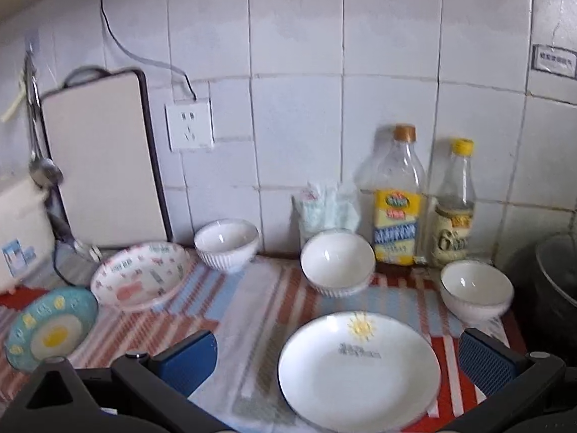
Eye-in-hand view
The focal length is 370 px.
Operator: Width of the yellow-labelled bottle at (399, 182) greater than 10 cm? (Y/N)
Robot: N
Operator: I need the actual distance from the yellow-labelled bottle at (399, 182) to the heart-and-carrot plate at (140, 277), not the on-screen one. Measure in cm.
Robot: The 3D distance between the yellow-labelled bottle at (399, 182) and the heart-and-carrot plate at (140, 277) comes to 49.4 cm.
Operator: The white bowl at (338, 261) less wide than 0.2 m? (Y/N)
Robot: Y
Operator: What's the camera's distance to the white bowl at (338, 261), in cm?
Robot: From the viewpoint of this photo, the white bowl at (338, 261) is 61.0 cm away.
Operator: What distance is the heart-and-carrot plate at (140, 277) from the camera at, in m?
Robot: The estimated depth of the heart-and-carrot plate at (140, 277) from the camera is 0.629 m.
